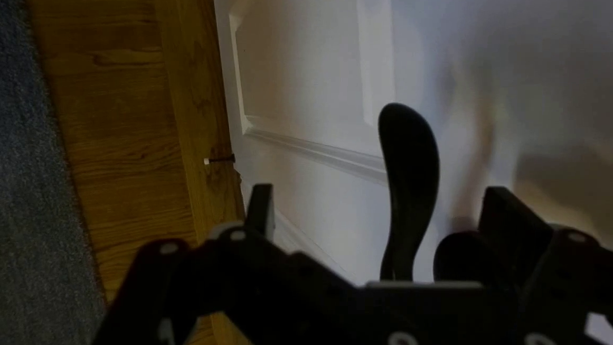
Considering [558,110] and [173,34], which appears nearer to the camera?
[558,110]

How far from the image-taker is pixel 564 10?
0.511 ft

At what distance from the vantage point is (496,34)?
0.188m

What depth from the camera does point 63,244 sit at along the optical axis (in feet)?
3.159

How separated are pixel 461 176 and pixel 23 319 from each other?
112.2cm

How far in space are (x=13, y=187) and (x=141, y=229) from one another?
298 mm

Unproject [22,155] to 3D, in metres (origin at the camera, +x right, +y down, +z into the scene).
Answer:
(-0.662, -0.041, 0.906)

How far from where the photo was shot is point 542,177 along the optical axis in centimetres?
17.8

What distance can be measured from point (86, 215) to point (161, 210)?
0.175m

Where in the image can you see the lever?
(411, 188)

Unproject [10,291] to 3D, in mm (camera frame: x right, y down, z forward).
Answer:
(-707, 285, 933)

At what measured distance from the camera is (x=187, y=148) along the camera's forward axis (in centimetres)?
104.2

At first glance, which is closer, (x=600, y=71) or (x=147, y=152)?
(x=600, y=71)

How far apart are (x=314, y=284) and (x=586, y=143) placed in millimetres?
137

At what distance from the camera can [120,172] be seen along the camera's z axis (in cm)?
99.1

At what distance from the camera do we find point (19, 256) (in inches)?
36.66

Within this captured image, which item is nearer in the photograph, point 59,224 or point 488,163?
point 488,163

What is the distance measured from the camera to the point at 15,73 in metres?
0.881
